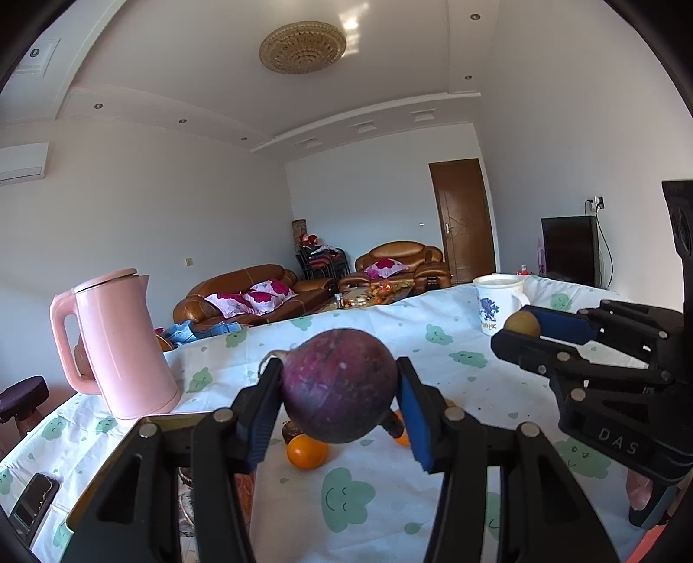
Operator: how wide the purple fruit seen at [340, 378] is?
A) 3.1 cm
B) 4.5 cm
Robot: B) 4.5 cm
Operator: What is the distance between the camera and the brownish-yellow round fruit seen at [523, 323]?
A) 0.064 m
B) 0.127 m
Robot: B) 0.127 m
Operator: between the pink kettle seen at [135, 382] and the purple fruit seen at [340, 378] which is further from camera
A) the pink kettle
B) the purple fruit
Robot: A) the pink kettle
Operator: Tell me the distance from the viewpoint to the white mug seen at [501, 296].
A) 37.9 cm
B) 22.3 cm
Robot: A) 37.9 cm
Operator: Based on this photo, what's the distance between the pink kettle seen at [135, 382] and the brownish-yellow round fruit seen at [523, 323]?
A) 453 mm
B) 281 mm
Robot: A) 453 mm
